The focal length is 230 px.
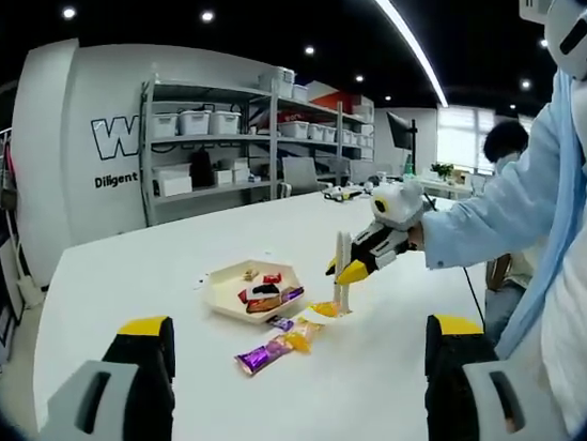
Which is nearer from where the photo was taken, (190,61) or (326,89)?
(190,61)

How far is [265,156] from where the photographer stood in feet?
10.80

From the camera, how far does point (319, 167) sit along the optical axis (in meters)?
4.39

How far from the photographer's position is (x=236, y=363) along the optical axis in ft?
0.95

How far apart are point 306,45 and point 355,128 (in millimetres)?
2486

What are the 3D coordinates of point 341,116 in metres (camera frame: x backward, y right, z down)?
(-3.675, 0.848, -1.862)

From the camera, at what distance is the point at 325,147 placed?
4.32 metres

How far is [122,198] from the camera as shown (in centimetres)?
196.6

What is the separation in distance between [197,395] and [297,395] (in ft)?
0.46

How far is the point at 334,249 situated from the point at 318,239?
10.7cm

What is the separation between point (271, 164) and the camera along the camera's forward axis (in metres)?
2.67

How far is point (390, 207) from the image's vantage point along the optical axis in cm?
32.1

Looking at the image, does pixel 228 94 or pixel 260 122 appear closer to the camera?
pixel 228 94

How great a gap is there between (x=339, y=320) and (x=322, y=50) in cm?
415.8

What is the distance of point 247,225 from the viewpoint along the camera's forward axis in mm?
952

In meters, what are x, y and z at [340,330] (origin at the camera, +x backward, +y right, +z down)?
(-0.367, 0.083, 0.197)

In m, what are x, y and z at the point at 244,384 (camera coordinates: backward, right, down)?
(-0.252, -0.071, 0.231)

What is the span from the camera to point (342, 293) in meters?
0.34

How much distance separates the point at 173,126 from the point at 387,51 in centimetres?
362.6

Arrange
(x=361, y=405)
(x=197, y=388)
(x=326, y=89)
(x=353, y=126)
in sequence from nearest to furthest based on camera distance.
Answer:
(x=361, y=405)
(x=197, y=388)
(x=326, y=89)
(x=353, y=126)

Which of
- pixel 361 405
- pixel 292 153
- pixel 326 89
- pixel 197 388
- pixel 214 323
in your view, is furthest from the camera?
pixel 326 89

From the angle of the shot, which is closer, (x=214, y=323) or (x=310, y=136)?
(x=214, y=323)

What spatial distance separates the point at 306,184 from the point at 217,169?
1182mm
